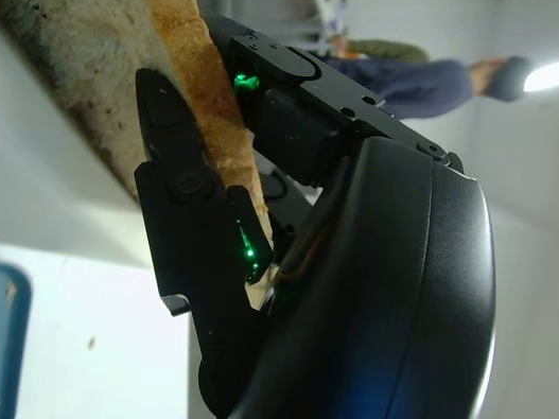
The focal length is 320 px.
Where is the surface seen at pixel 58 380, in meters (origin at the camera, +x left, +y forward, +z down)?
(0.221, 0.309, 0.171)

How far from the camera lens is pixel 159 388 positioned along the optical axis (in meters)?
0.527

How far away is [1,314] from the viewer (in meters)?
0.243

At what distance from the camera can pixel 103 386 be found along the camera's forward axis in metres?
0.384

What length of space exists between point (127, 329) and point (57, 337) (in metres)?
0.123

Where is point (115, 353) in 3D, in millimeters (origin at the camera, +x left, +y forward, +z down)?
(209, 397, 183)

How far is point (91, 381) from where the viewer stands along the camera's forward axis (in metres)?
0.360

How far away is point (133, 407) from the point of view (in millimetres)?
456

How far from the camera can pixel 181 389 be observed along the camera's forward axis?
61.1 cm

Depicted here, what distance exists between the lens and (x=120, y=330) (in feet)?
1.314

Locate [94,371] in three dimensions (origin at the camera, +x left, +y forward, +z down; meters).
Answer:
(0.216, 0.364, 0.190)

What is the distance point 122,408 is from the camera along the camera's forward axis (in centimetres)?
42.9

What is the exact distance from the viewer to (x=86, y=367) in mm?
348
